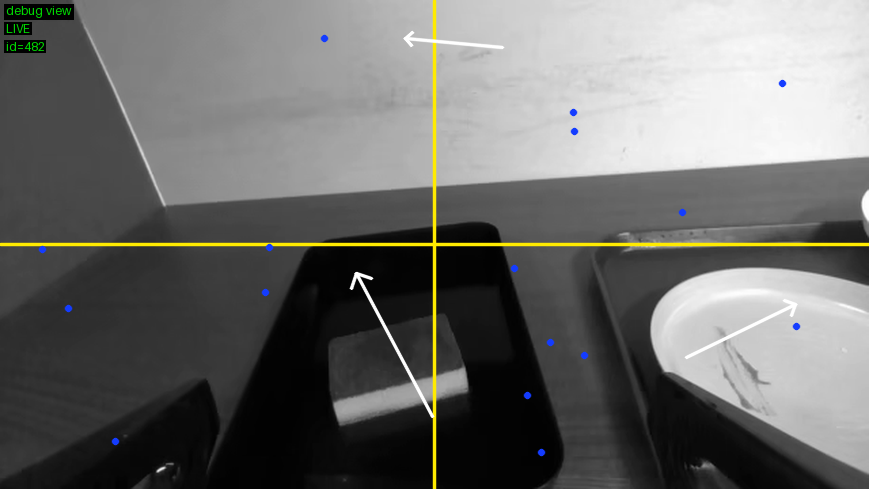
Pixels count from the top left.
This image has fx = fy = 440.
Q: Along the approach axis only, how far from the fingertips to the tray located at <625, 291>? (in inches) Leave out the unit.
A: 10
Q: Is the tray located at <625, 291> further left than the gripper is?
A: no
